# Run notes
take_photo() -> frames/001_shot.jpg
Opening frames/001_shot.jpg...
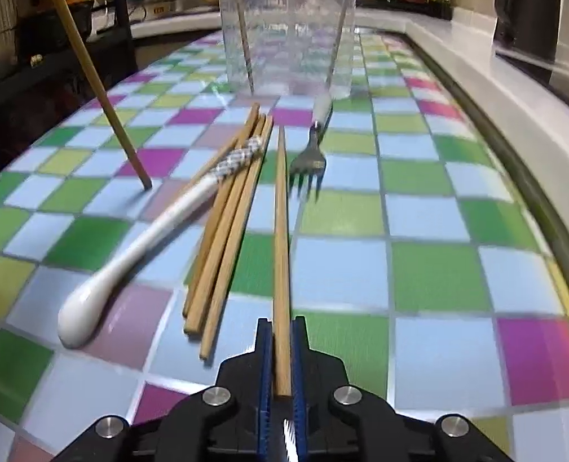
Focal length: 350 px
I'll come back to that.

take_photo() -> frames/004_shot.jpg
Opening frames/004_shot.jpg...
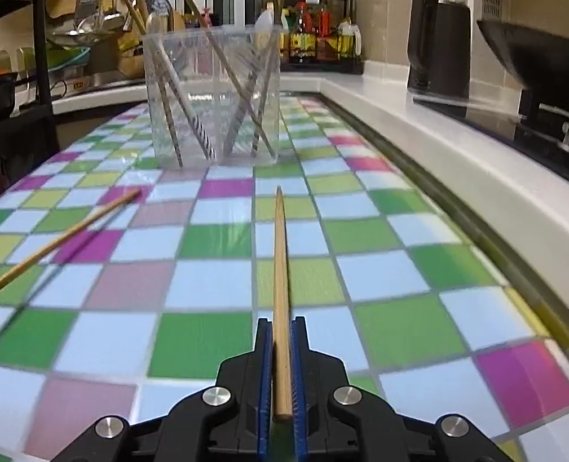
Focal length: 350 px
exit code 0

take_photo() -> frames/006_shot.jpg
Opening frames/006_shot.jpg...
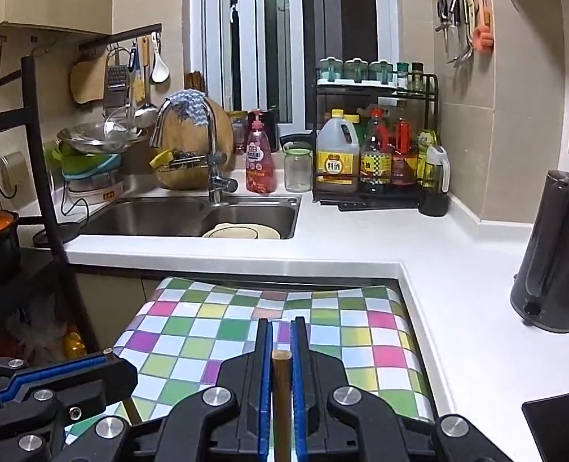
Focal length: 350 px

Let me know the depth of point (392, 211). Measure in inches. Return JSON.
{"result_in": 38.9}
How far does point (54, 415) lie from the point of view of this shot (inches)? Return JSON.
{"result_in": 3.2}
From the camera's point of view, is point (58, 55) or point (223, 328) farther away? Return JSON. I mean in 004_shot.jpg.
{"result": "point (58, 55)"}
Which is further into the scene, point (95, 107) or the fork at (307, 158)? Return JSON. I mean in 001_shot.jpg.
{"result": "point (95, 107)"}
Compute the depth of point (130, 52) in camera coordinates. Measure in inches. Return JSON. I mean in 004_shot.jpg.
{"result_in": 44.0}
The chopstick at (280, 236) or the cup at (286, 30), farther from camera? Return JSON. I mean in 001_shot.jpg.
{"result": "cup"}
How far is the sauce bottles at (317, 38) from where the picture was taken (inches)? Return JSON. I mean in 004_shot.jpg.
{"result_in": 47.5}
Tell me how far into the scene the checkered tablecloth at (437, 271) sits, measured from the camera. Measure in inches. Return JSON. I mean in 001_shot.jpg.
{"result_in": 6.4}
